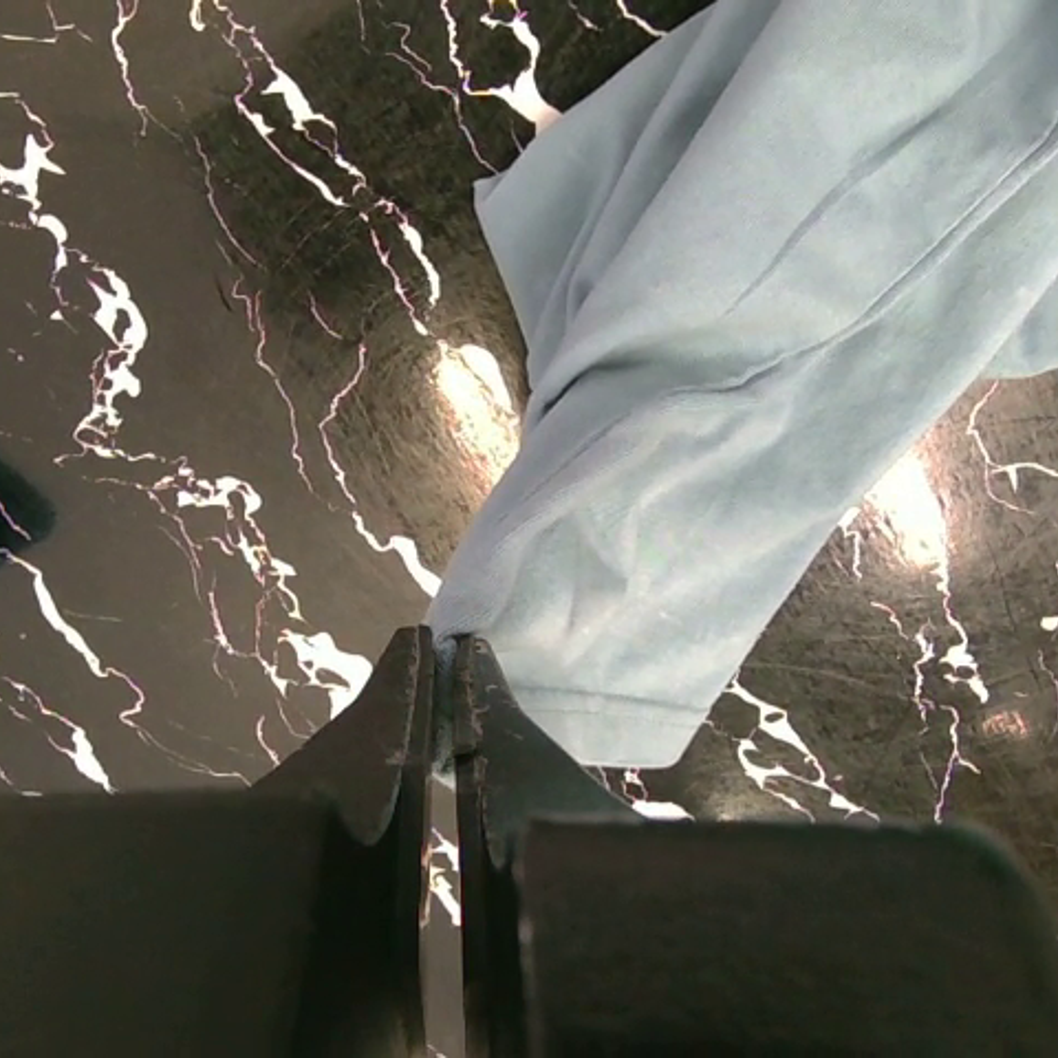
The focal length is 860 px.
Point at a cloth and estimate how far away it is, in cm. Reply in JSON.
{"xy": [832, 210], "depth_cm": 21.0}
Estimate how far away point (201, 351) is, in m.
0.289
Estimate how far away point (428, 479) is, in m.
0.298
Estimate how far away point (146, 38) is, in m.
0.253
